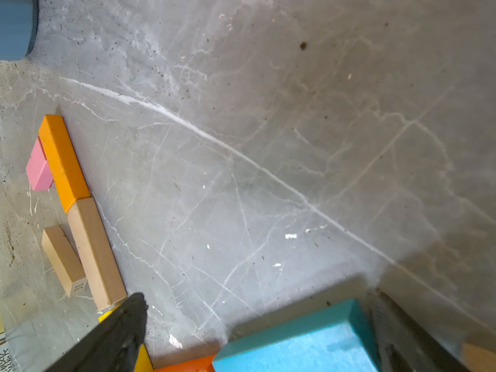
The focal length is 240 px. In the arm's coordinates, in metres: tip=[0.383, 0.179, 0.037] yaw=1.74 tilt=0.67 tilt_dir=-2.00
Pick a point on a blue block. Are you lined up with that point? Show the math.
Blue block: pixel (322, 346)
Spot straight below the gripper: (289, 272)
Error right in the picture ≈ 0.022 m
Error up in the picture ≈ -0.018 m
Picture right, in the arm's axes = (cos(yaw), sin(yaw)) = (cos(1.74), sin(1.74)) = (-0.168, 0.986)
Picture up, in the arm's axes = (-sin(yaw), cos(yaw)) = (-0.986, -0.168)
Move = error right × picture right + error up × picture up = 0.022 × (-0.168, 0.986) + (-0.018) × (-0.986, -0.168) = (0.014, 0.025) m
Goal = tip + move = (0.383, 0.179) + (0.014, 0.025) = (0.397, 0.204) m
Length of the move = √(0.014² + 0.025²) = 0.029 m
Lined up (within 0.02 m)? 0.029 ≥ 0.02, so no
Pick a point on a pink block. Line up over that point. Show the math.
Pink block: pixel (39, 174)
Spot straight below the gripper: (289, 272)
Error right in the picture ≈ -0.284 m
Error up in the picture ≈ 0.029 m
Picture right, in the arm's axes = (cos(yaw), sin(yaw)) = (cos(1.74), sin(1.74)) = (-0.168, 0.986)
Picture up, in the arm's axes = (-sin(yaw), cos(yaw)) = (-0.986, -0.168)
Move = error right × picture right + error up × picture up = -0.284 × (-0.168, 0.986) + 0.029 × (-0.986, -0.168) = (0.019, -0.285) m
Goal = tip + move = (0.383, 0.179) + (0.019, -0.285) = (0.402, -0.106) m
Length of the move = √(0.019² + (-0.285)²) = 0.286 m
Lined up already (within 0.02 m)? 0.286 ≥ 0.02, so no
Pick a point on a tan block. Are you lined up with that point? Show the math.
Tan block: pixel (108, 289)
Spot straight below the gripper: (289, 272)
Error right in the picture ≈ -0.157 m
Error up in the picture ≈ -0.053 m
Picture right, in the arm's axes = (cos(yaw), sin(yaw)) = (cos(1.74), sin(1.74)) = (-0.168, 0.986)
Picture up, in the arm's axes = (-sin(yaw), cos(yaw)) = (-0.986, -0.168)
Move = error right × picture right + error up × picture up = -0.157 × (-0.168, 0.986) + (-0.053) × (-0.986, -0.168) = (0.079, -0.146) m
Goal = tip + move = (0.383, 0.179) + (0.079, -0.146) = (0.462, 0.033) m
Length of the move = √(0.079² + (-0.146)²) = 0.166 m
Lined up (within 0.02 m)? 0.166 ≥ 0.02, so no
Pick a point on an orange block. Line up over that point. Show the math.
Orange block: pixel (58, 147)
Spot straight below the gripper: (289, 272)
Error right in the picture ≈ -0.232 m
Error up in the picture ≈ 0.057 m
Picture right, in the arm's axes = (cos(yaw), sin(yaw)) = (cos(1.74), sin(1.74)) = (-0.168, 0.986)
Picture up, in the arm's axes = (-sin(yaw), cos(yaw)) = (-0.986, -0.168)
Move = error right × picture right + error up × picture up = -0.232 × (-0.168, 0.986) + 0.057 × (-0.986, -0.168) = (-0.017, -0.238) m
Goal = tip + move = (0.383, 0.179) + (-0.017, -0.238) = (0.366, -0.059) m
Length of the move = √((-0.017)² + (-0.238)²) = 0.239 m
Lined up already (within 0.02 m)? 0.239 ≥ 0.02, so no
